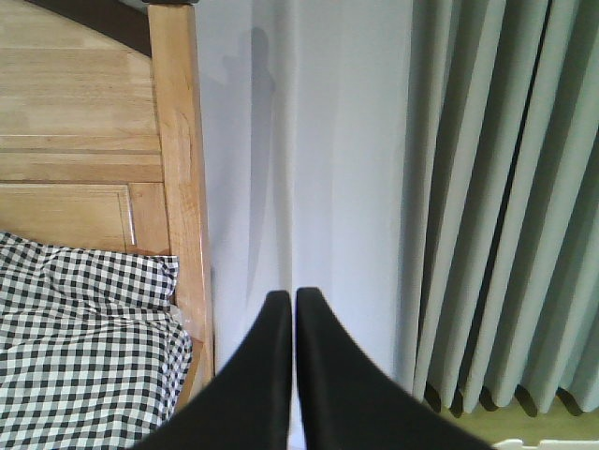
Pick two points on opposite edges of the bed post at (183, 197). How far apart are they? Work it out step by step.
Physical size ≈ 7.0 cm
Endpoints: (166, 199), (205, 196)
Size in pixels = √((205 − 166)² + (199 − 196)²) = 39 px
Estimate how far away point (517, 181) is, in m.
1.019
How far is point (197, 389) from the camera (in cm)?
86.5
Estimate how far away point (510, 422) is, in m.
1.271
